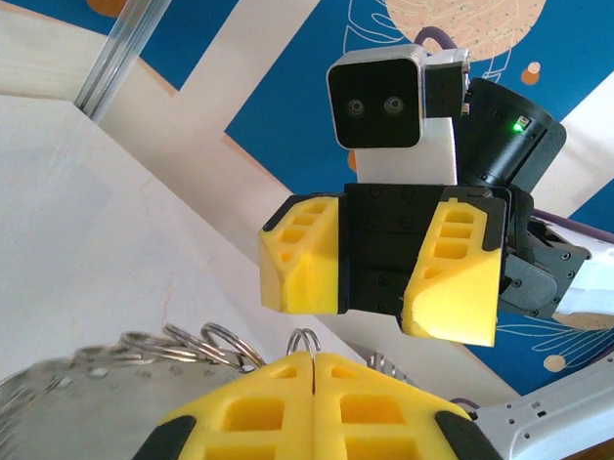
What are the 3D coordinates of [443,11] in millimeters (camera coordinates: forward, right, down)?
(593, 213, -342)

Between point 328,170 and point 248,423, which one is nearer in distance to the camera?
point 248,423

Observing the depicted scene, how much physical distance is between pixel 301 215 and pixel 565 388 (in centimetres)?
37.9

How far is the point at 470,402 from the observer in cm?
73.6

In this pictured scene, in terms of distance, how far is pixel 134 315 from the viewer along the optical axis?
0.419m

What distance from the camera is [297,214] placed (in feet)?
0.563

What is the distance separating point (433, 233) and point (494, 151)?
125 millimetres

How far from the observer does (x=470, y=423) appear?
6.1 cm

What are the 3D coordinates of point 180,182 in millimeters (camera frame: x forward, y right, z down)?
(746, -245, -93)

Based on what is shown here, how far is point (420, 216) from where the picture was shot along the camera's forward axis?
0.184 m

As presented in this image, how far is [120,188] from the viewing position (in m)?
0.581

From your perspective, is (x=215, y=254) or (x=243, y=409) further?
(x=215, y=254)

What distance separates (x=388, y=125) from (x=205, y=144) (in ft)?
1.954

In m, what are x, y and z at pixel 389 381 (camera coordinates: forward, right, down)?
(0.075, 0.016, 0.030)

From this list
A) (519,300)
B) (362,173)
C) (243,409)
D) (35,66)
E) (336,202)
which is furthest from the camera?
(35,66)

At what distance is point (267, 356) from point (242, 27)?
0.539 meters

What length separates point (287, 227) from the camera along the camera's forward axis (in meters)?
0.163

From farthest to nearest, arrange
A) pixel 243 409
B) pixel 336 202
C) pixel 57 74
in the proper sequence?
1. pixel 57 74
2. pixel 336 202
3. pixel 243 409

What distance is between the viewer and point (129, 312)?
1.370 ft

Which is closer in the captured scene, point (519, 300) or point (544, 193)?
point (519, 300)

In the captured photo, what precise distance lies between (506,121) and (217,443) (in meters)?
0.236

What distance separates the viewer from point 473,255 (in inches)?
4.88

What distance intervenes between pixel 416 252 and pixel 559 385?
1.069 feet
